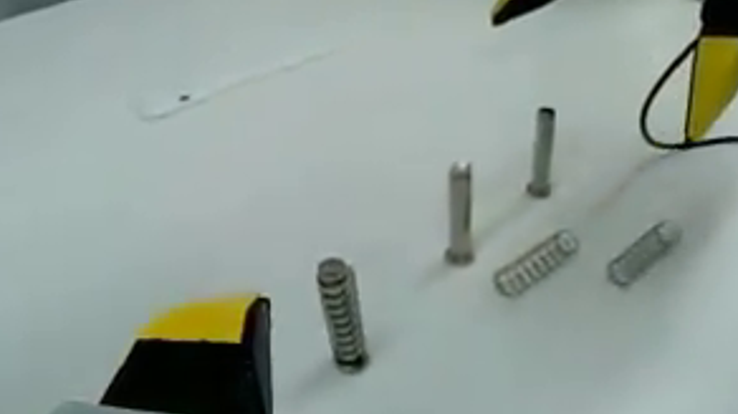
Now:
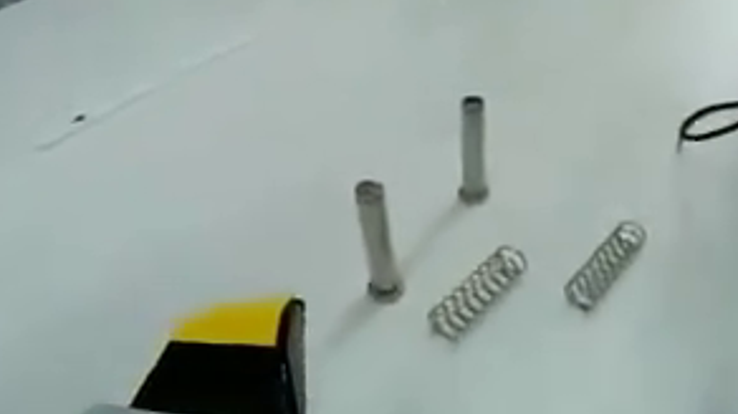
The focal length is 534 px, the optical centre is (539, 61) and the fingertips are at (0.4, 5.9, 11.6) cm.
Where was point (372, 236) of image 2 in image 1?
[457, 210]
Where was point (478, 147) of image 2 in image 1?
[547, 151]
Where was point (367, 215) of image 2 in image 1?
[456, 192]
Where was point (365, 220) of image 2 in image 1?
[453, 196]
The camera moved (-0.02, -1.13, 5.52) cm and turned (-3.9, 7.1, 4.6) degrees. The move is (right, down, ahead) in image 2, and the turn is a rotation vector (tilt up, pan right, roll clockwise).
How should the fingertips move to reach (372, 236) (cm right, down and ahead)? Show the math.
Match in image 1: (457, 210)
Lens distortion: too large to triangulate
Depth ≈ 19.5 cm
Right of the camera ≈ -6.5 cm
Down from the camera ≈ 6.9 cm
Offset = (right, down, depth) - fingertips = (-6.5, 6.9, 19.5) - (0.4, 5.9, 11.6) = (-6.9, 1.0, 7.9) cm
Between the fingers? no
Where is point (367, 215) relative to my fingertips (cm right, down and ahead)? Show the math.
Match in image 1: (456, 192)
Lens distortion: too large to triangulate
Depth ≈ 19.1 cm
Right of the camera ≈ -6.5 cm
Down from the camera ≈ 5.9 cm
Offset = (right, down, depth) - fingertips = (-6.5, 5.9, 19.1) - (0.4, 5.9, 11.6) = (-6.9, 0.0, 7.5) cm
Between the fingers? no
